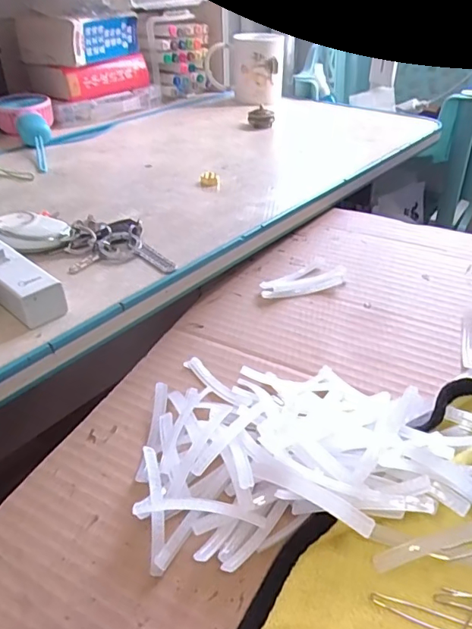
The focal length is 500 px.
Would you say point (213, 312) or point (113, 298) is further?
point (213, 312)

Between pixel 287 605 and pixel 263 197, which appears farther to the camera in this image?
pixel 263 197

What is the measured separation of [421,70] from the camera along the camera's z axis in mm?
967

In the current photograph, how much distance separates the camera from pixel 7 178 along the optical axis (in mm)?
566

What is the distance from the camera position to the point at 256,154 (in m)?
0.612

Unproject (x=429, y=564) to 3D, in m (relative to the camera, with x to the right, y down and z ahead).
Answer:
(0.092, 0.119, 0.236)

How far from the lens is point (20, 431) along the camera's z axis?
39.3 centimetres

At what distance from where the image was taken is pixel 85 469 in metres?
0.293

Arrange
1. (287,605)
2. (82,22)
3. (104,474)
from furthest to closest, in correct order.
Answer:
(82,22)
(104,474)
(287,605)

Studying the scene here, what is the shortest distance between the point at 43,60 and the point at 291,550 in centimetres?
76.3

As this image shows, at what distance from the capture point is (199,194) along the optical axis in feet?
1.681

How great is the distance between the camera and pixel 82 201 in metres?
0.500

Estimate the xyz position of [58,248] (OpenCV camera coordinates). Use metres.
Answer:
(-0.145, -0.054, 0.408)

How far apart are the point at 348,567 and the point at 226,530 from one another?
6.1cm

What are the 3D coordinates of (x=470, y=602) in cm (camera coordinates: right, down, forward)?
(10.5, 12.8, 22.2)

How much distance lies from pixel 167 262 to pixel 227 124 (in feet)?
1.371

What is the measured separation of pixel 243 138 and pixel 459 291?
39.0 centimetres

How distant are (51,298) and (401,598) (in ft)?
0.848

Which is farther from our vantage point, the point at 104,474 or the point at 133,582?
the point at 104,474

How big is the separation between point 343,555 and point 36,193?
454 millimetres

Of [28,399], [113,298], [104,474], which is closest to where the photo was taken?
[104,474]

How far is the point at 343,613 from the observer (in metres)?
0.221

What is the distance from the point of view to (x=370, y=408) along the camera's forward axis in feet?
0.904
